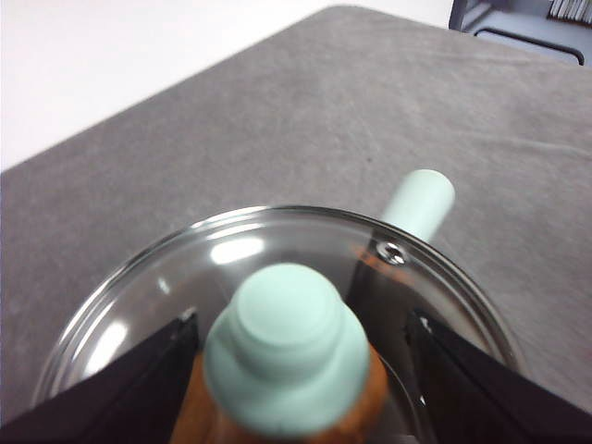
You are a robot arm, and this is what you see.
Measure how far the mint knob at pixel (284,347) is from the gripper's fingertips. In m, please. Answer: 0.020 m
